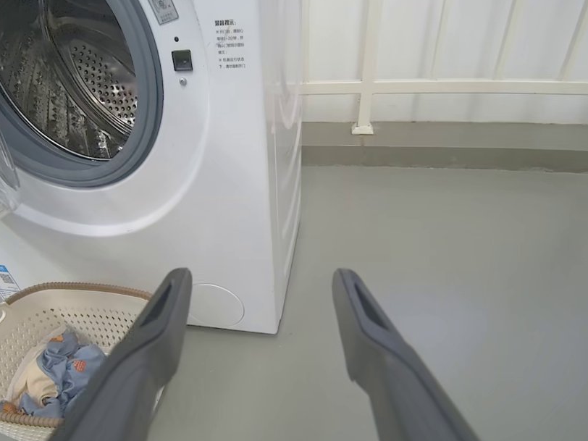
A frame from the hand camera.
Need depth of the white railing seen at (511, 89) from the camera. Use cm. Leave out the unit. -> 113.9
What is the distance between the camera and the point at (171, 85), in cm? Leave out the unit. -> 40.1
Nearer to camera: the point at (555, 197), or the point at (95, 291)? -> point at (95, 291)
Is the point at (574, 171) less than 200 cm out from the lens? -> Yes
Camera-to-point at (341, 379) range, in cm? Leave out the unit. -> 56.2
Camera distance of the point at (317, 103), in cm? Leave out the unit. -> 130.1
